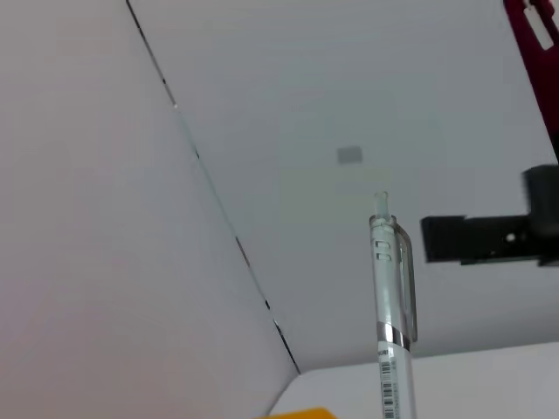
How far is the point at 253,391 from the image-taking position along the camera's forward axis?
0.68 m

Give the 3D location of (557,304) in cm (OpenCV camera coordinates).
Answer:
(31.6, 10.3, 59.9)

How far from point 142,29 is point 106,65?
0.310ft

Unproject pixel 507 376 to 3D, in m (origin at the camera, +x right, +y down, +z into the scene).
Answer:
(0.237, 0.168, 0.547)

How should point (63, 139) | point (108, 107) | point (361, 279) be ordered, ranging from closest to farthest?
point (63, 139)
point (108, 107)
point (361, 279)

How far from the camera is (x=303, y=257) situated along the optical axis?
0.71 meters

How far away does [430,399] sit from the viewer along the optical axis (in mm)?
567

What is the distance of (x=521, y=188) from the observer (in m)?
0.58

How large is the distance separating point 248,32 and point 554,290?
458 millimetres

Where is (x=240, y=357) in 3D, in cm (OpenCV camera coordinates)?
(-4.2, 18.6, 67.9)

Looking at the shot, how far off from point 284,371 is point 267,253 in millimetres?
168

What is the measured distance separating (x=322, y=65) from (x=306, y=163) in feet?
0.40

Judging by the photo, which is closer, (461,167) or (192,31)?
(461,167)

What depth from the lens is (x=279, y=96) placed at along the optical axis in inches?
25.69

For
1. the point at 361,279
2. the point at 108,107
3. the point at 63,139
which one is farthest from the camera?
the point at 361,279

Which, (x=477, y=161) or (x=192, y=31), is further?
(x=192, y=31)

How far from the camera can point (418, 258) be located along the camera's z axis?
645 mm

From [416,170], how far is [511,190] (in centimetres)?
10.2

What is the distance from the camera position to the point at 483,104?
568mm

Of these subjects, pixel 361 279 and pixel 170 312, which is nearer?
pixel 170 312

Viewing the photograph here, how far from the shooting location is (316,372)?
2.401 ft

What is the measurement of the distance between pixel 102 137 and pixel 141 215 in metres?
0.10

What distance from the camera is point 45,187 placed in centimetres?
51.2
